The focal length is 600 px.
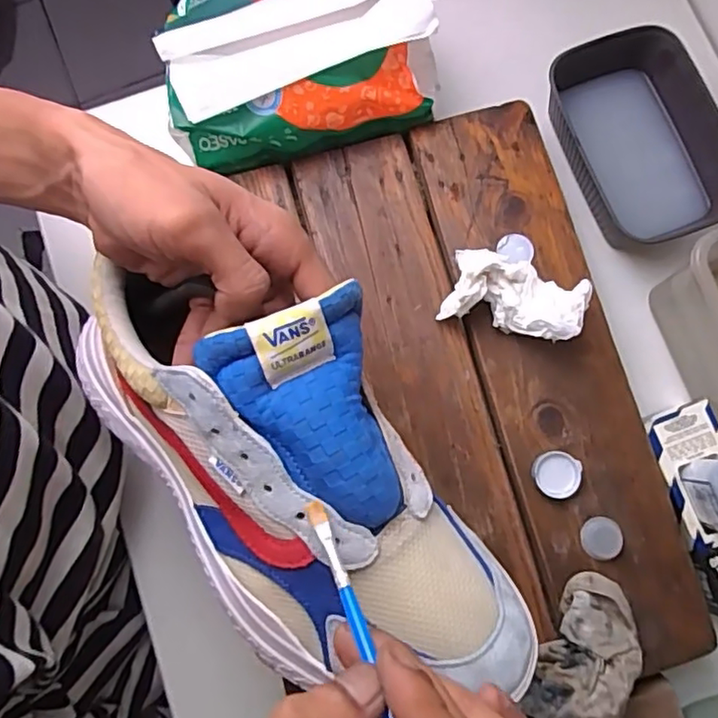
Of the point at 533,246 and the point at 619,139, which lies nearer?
the point at 533,246

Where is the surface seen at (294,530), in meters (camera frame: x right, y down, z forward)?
(-0.027, 0.072, 0.260)

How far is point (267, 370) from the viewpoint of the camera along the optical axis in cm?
24.6

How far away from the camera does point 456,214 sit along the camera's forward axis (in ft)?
1.465

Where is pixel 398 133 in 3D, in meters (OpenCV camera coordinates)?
(0.032, -0.177, 0.454)

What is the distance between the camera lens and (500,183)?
0.443 m

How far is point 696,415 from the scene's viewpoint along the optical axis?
0.423 m

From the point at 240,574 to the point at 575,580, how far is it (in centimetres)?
23.2

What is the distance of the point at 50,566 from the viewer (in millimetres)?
367

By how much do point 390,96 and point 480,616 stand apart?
1.119 ft

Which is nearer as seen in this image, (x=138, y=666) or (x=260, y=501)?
(x=260, y=501)

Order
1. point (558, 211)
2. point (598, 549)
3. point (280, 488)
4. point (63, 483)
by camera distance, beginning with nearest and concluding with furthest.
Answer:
point (280, 488)
point (63, 483)
point (598, 549)
point (558, 211)

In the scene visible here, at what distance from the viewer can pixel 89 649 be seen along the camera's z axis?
47.3 centimetres

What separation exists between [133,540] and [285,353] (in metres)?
0.293

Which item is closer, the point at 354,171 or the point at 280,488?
the point at 280,488

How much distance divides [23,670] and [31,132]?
25.9 centimetres

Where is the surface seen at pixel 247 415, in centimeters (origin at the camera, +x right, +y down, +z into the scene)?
(-4.6, 2.3, 25.1)

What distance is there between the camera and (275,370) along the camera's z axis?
24.7 cm

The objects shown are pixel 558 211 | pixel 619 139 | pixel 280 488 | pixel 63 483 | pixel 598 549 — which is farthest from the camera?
pixel 619 139

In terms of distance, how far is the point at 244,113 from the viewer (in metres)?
0.413

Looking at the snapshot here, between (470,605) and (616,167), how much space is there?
0.392m

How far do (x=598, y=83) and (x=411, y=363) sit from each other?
0.935 feet

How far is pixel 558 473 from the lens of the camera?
15.84 inches
